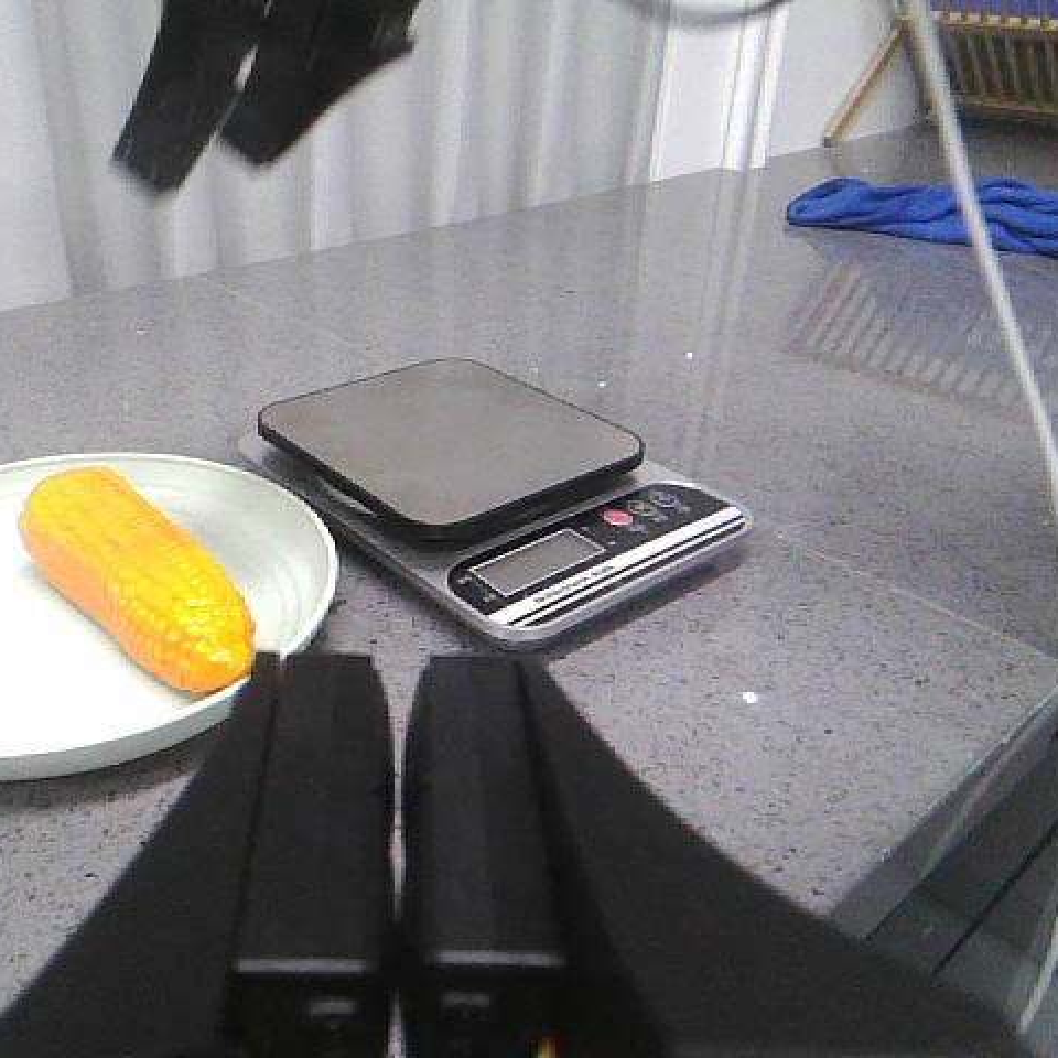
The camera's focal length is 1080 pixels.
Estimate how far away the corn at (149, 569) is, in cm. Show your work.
Actual size: about 4.4 cm
Edges: (100, 623), (186, 531)
Size in the image = sqrt((186 - 100)^2 + (623 - 531)^2) = 126 px
Depth = focal length * actual size / size in the image = 1080 * 4.4 / 126 = 37.7 cm
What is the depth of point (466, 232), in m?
0.942
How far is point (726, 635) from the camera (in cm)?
40.7
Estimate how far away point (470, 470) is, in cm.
45.8
